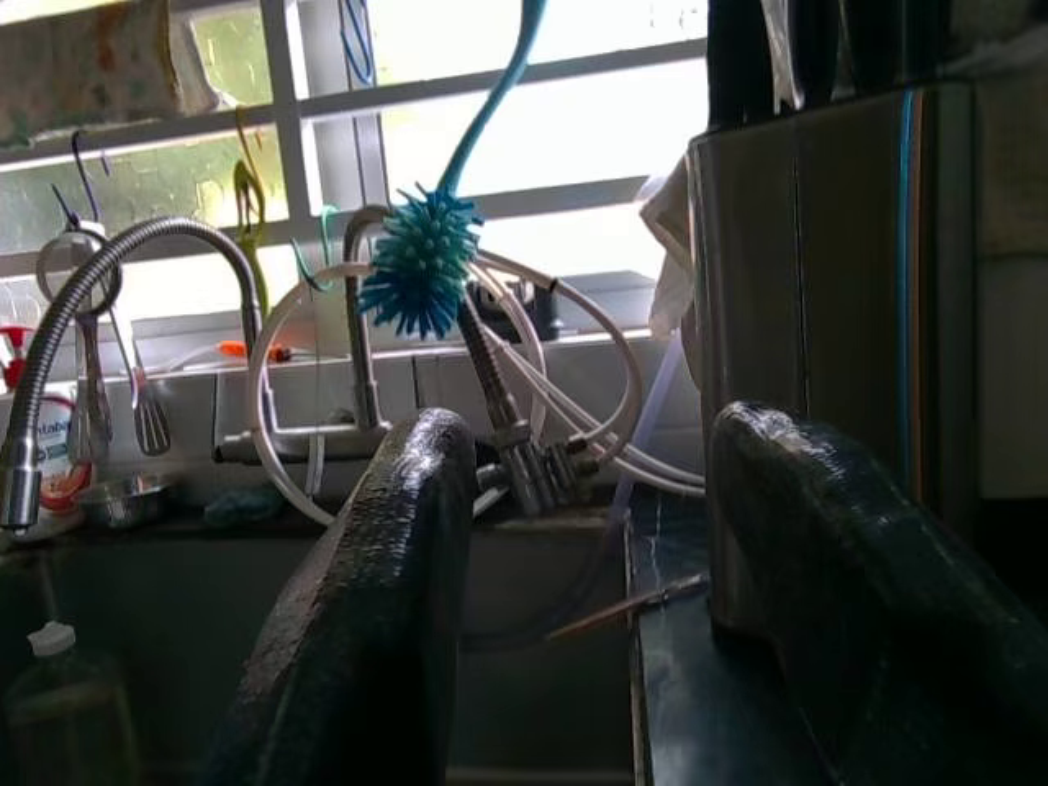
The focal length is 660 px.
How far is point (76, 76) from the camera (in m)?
0.594
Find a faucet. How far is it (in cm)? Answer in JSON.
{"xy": [20, 462], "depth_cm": 38.6}
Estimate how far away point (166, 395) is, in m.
0.618
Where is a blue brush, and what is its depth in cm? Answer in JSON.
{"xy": [416, 285], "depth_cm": 37.1}
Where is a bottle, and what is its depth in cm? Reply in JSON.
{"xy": [67, 713], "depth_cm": 54.6}
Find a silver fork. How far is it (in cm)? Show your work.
Pixel: (151, 418)
Opposite edges: (128, 320), (157, 455)
Apparent size = √((157 - 128)² + (455 - 320)²) = 138 px
True size ≈ 13.2 cm
Depth = focal length · true size / apparent size = 660 · 13.2 / 138 = 63.1 cm
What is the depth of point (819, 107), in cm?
25.9
